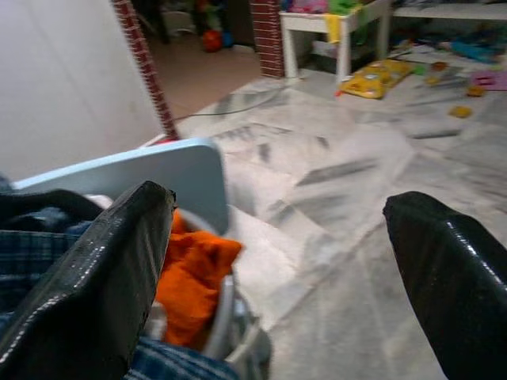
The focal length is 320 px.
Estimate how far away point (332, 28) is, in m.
1.565
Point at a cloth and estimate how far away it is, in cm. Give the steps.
Position in the image: (200, 257)
Edges: (167, 329), (207, 232)
Size in the image = √((207 − 167)² + (329 − 232)²) = 105 px
True size ≈ 10.9 cm
Distance from the camera = focal length × true size ÷ size in the image = 320 × 10.9 ÷ 105 = 33.2 cm
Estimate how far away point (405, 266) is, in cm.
9.0
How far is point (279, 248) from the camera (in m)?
1.026
